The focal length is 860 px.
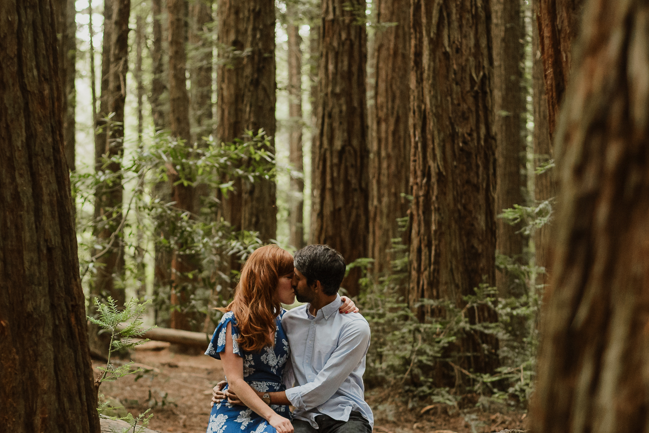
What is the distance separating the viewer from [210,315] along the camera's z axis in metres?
11.7

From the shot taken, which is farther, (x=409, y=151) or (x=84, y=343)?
(x=409, y=151)

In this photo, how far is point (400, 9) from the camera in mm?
14029

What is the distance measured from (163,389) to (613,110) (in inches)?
380

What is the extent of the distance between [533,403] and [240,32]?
1081 cm

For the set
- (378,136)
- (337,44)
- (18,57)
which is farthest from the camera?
(378,136)

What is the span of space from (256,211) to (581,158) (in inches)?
426

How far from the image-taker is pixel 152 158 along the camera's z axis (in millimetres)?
9052

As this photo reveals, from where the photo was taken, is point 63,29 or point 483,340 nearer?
point 483,340

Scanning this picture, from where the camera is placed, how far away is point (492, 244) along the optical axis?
9634 mm

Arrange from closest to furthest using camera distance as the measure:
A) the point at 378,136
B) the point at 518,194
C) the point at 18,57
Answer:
the point at 18,57 < the point at 378,136 < the point at 518,194

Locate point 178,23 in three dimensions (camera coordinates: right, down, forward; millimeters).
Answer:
(-2880, -3785, 17030)

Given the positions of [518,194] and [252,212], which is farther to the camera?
[518,194]

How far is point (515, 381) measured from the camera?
9.14 metres

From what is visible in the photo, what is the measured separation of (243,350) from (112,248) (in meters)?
5.33

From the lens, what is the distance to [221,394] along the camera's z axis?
527 cm

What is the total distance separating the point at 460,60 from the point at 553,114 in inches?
234

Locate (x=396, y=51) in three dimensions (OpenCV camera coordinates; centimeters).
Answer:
(113, -260, 1387)

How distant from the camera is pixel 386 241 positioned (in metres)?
13.0

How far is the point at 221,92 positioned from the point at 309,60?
9404 millimetres

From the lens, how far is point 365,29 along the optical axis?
11.9 meters

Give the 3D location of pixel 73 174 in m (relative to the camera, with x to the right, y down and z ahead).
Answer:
(-2.64, -0.44, 9.00)

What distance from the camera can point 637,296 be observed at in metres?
1.38
